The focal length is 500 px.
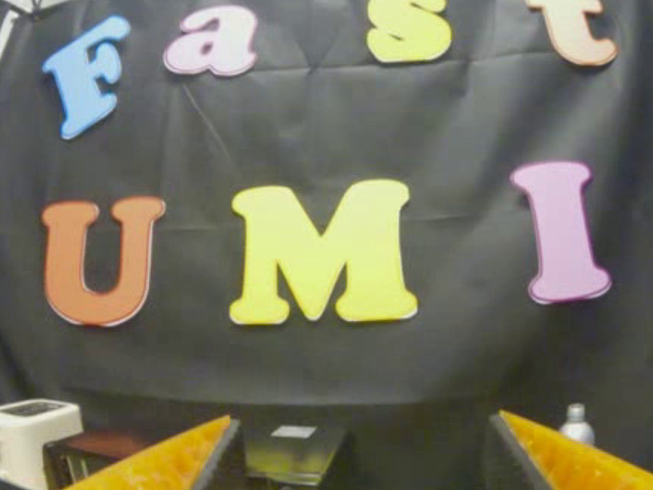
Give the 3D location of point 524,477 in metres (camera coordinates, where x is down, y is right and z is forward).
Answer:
(0.068, 0.050, 0.105)

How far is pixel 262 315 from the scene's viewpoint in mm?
870

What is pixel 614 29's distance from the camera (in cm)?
85.6

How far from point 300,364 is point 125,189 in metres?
0.542

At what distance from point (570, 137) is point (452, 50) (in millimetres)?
313

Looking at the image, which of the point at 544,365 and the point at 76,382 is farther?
the point at 76,382

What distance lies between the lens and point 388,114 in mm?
903

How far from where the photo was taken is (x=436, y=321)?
32.02 inches

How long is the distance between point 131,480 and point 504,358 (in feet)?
2.553

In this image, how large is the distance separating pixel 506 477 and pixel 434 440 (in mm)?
735

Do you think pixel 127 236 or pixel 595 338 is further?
pixel 127 236

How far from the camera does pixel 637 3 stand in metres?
0.846

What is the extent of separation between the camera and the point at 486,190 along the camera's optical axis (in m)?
0.845

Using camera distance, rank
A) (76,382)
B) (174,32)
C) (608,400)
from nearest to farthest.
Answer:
1. (608,400)
2. (76,382)
3. (174,32)

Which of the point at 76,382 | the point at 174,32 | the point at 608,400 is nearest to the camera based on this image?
the point at 608,400

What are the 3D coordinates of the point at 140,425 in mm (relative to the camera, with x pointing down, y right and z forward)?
(403, -369, 858)

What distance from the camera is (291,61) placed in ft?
3.170

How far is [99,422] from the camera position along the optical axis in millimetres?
869

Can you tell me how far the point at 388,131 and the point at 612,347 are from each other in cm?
61.9

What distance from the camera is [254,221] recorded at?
90.6 centimetres

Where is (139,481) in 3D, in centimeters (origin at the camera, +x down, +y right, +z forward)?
(6.8, -4.8, 10.5)

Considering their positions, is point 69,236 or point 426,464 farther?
point 69,236

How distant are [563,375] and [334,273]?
1.511ft
